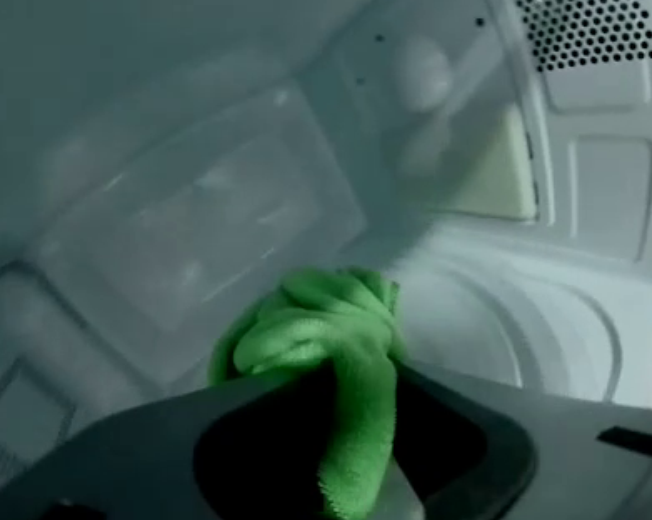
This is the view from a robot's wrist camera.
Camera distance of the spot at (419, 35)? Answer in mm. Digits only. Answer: 98
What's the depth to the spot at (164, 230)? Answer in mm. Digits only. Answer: 213
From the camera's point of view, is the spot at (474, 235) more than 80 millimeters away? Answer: Yes.
